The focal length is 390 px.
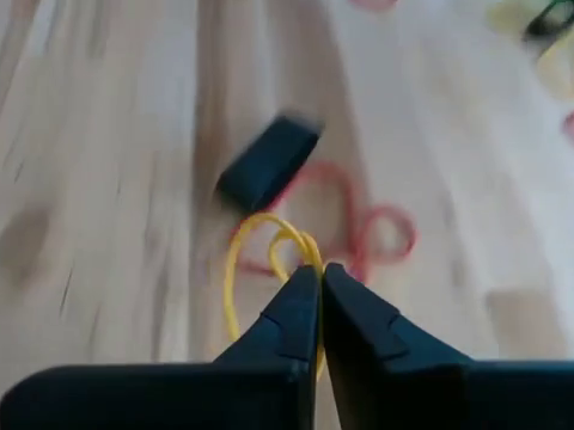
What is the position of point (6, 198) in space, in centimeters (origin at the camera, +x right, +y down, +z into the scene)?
(-11.7, -0.7, 16.0)

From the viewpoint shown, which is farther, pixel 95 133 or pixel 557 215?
pixel 557 215

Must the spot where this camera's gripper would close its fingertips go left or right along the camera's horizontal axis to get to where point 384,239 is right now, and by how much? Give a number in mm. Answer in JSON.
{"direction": "right", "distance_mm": 36}

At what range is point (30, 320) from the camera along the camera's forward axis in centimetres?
14.0

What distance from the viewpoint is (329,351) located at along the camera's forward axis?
8.9 centimetres

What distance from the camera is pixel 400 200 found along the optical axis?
7.72 inches

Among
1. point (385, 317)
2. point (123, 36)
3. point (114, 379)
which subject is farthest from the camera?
point (123, 36)

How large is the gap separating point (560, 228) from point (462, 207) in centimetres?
5.7

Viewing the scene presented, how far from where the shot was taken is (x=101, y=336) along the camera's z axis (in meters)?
0.142

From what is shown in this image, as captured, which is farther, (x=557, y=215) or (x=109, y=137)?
(x=557, y=215)

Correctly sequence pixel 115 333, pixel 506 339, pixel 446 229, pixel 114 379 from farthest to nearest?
pixel 446 229 > pixel 506 339 > pixel 115 333 > pixel 114 379

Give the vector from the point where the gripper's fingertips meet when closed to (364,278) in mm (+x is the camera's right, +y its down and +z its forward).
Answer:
(24, 10, 63)

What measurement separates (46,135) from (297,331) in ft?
0.554

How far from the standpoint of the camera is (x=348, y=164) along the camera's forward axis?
20.1 cm

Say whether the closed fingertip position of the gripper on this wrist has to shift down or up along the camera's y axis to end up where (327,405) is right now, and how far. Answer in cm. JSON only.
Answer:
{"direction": "down", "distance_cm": 5.3}

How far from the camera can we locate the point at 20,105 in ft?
0.602

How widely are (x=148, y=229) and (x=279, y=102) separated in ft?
0.330

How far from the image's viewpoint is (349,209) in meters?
0.188

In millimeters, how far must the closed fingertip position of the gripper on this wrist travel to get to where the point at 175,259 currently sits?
77

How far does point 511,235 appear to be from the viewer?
7.78 inches

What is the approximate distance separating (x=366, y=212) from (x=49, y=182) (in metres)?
0.145

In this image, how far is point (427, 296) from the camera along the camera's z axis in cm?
17.3

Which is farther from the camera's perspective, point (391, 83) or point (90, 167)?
point (391, 83)

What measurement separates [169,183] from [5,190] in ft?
0.220

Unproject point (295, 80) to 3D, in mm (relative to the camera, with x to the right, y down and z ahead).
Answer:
(5, -78, 224)

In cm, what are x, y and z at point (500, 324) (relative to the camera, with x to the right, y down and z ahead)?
(9.6, 4.9, 17.3)

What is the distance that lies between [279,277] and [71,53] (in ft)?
0.537
